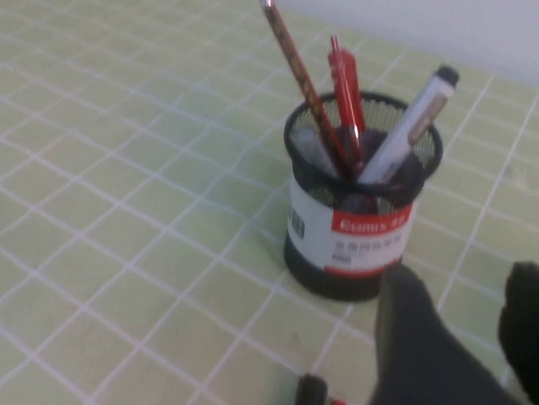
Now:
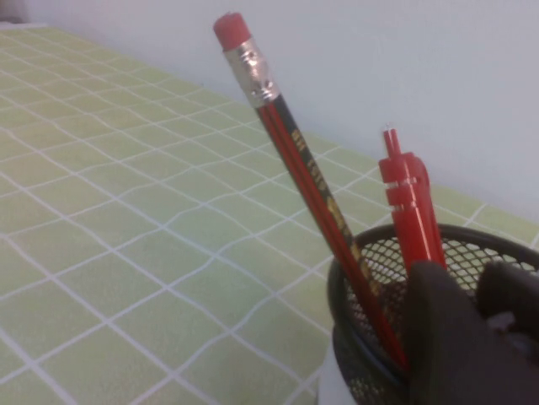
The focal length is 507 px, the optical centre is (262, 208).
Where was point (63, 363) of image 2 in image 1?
[134, 199]
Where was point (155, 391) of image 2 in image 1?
[190, 206]
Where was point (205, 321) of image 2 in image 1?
[211, 166]
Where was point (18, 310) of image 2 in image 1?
[97, 175]
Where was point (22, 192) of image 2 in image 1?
[66, 97]
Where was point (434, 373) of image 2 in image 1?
on the gripper
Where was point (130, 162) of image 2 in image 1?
[134, 60]
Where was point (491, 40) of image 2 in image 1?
out of view
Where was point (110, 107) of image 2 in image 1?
[103, 11]
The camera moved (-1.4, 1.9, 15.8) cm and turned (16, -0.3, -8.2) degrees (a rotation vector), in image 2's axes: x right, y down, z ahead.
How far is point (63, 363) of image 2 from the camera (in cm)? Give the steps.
Match in image 1: (134, 199)
Lens distortion: small
Corrected for the turn = (134, 199) rotated by (-16, 0.3, 8.2) degrees = (125, 324)
Parallax in x = 125 - 63 = 62 px
Pixels from centre = 125 - 262 = -137 px
Depth = (focal length * move right - pixels from centre * move ahead) / parallax = (507 * (-1.4) - (-137) * 15.8) / 62 = (-709.8 - (-2164.6)) / 62 = 1454.8 / 62 = 23.5 cm
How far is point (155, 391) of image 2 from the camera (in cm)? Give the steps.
Match in image 1: (190, 206)
Lens distortion: small
Corrected for the turn = (190, 206) rotated by (-16, 0.3, 8.2) degrees = (181, 340)
Parallax in y = 340 - 391 = -51 px
Pixels from centre = 340 - 208 = 132 px
Depth = (focal length * move down - pixels from centre * move ahead) / parallax = (507 * 1.9 - 132 * 15.8) / (-51) = (963.3 - 2085.6) / (-51) = -1122.3 / (-51) = 22.0 cm
